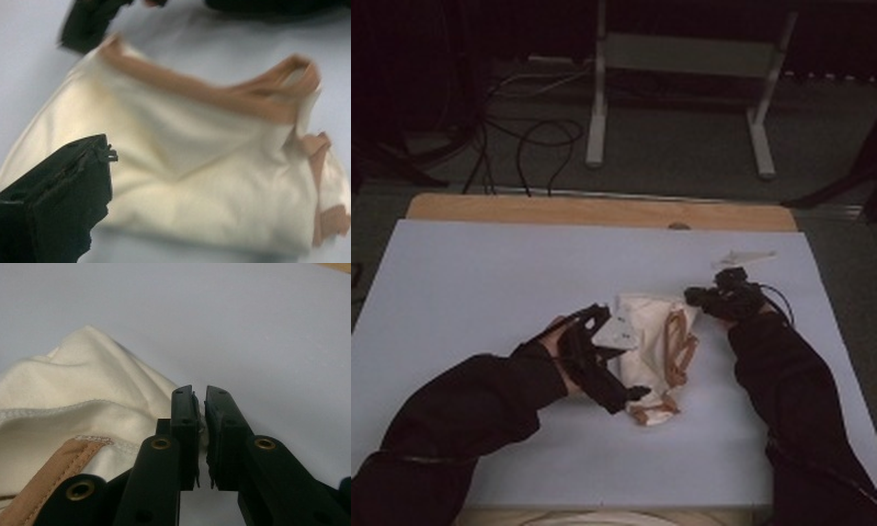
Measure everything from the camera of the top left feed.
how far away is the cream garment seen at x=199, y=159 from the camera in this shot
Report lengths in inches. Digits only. 7.1
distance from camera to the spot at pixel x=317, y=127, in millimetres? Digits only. 192
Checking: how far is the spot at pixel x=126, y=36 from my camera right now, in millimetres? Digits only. 284
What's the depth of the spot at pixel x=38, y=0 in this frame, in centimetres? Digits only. 34.6
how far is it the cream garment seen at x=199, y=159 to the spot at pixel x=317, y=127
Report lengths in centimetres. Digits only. 8.7
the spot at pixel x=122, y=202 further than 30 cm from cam no
